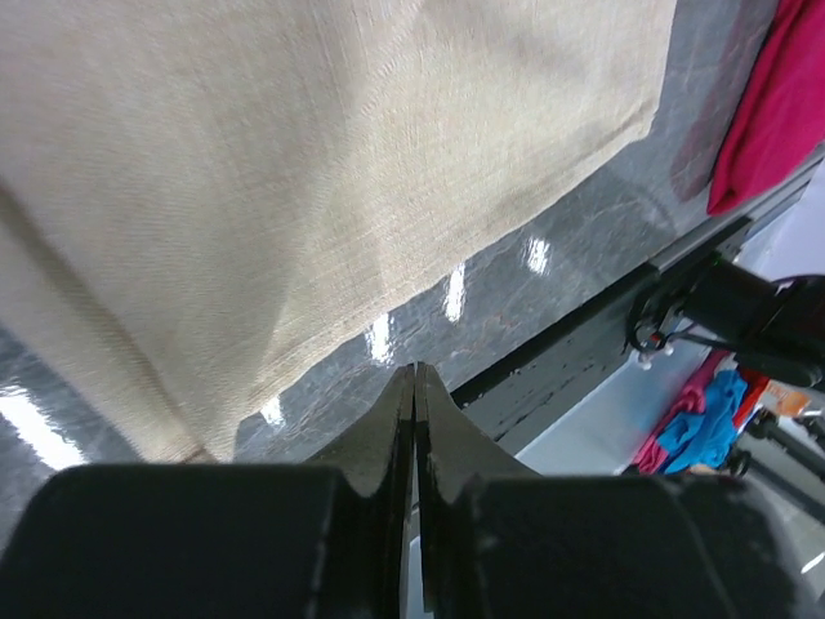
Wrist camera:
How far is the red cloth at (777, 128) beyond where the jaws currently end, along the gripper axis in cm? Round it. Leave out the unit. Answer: 22
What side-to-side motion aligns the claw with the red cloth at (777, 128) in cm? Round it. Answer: 24 to the right
